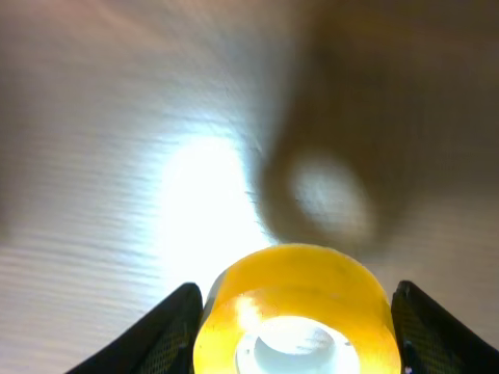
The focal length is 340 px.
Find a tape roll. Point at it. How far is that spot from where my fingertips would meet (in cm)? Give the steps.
Where the fingertips would meet: at (291, 309), depth ≈ 9.5 cm
Tape roll: at (298, 320), depth ≈ 8.1 cm
Ahead = object depth - fingertip depth = 8.1 - 9.5 = -1.4 cm
Right of the fingertips ≈ 0.2 cm
Down from the fingertips ≈ -0.3 cm
Total distance = √(ahead² + right² + down²) = √((-1.4)² + 0.2² + (-0.3)²) = 1.4 cm
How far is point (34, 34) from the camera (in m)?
0.112
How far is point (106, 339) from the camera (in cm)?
16.3
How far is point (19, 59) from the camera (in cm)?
11.5
